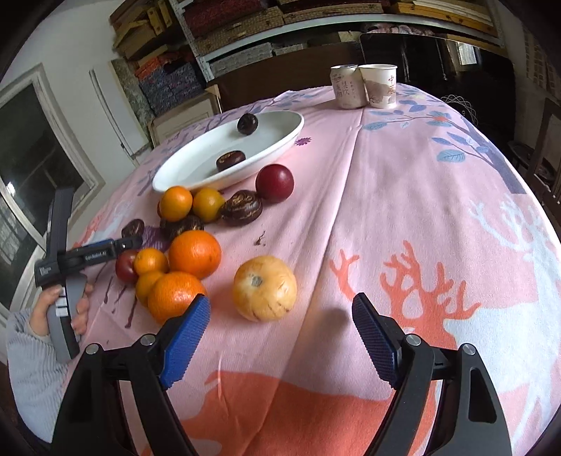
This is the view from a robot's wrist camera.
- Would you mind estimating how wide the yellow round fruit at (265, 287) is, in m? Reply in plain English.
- For the yellow round fruit at (265, 287), the width is 0.039 metres.
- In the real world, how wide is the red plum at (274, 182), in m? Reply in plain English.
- A grasp on the red plum at (274, 182) requires a jaw opening of about 0.038 metres.
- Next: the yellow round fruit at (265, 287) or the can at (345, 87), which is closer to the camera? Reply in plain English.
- Weighing the yellow round fruit at (265, 287) against the can at (345, 87) for camera distance, the nearer is the yellow round fruit.
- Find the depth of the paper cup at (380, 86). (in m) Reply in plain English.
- The paper cup at (380, 86) is at a depth of 0.282 metres.
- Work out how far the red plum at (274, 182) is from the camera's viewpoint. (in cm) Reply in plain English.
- Looking through the camera, the red plum at (274, 182) is about 20.1 centimetres away.
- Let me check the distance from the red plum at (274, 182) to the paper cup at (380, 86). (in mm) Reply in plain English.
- Straight-line distance, the red plum at (274, 182) to the paper cup at (380, 86): 294 millimetres.
